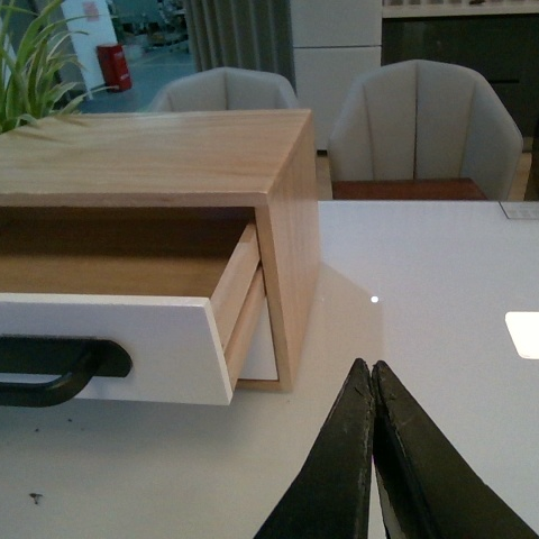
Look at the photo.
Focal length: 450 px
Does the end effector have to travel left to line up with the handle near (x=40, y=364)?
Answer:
Yes
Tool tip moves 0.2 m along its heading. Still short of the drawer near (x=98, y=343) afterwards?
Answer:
No
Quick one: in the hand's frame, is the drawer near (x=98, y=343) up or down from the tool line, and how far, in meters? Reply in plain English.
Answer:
It's 0.091 m down in the gripper's frame.
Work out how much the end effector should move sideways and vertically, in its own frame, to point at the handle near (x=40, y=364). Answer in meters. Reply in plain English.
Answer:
Shift 0.180 m to the left and 0.107 m down.
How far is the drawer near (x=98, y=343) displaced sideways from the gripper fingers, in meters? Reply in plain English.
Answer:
About 0.142 m to the left.
